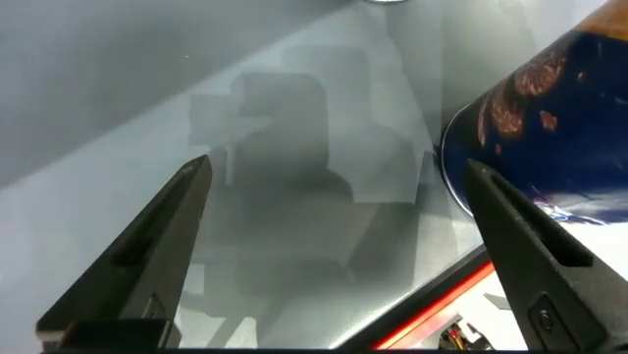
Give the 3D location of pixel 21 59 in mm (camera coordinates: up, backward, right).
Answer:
(64, -166, -150)

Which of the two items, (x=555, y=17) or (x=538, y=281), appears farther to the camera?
(x=555, y=17)

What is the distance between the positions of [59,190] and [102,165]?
0.88 inches

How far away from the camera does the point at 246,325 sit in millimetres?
142

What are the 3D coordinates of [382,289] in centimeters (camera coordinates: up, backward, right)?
(-4.8, -14.6, 3.1)

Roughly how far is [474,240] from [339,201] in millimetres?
66

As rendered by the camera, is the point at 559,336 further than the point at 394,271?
No

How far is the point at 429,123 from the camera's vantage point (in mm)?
163

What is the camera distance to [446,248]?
150mm

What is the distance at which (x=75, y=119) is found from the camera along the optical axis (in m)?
0.160

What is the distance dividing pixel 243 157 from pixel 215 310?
71 mm

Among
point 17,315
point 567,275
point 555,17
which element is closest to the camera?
point 567,275

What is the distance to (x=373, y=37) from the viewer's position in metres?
0.172

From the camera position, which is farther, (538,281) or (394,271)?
(394,271)

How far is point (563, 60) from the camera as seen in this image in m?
0.088

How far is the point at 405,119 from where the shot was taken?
6.42 inches

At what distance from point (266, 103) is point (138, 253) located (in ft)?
0.331

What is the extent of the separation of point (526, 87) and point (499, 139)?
0.019 m

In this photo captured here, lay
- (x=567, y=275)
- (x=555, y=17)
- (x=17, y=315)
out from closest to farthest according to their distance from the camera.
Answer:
(x=567, y=275) < (x=17, y=315) < (x=555, y=17)

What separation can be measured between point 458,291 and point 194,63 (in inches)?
6.72

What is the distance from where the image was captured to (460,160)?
0.465 feet

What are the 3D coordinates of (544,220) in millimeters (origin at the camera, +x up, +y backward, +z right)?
(-11, -92, 66)

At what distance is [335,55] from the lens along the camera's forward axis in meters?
0.170
